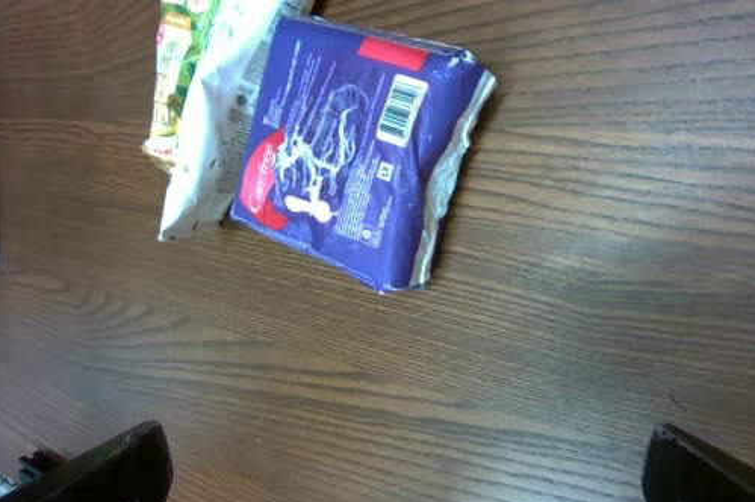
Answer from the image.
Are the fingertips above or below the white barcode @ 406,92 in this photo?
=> below
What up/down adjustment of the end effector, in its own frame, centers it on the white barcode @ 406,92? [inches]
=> 2.0 in up
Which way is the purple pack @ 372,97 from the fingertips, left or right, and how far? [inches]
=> 0.7 in to the left
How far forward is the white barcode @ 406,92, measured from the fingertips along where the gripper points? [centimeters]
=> 18.3 cm
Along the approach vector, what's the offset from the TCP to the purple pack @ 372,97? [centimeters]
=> 18.9 cm
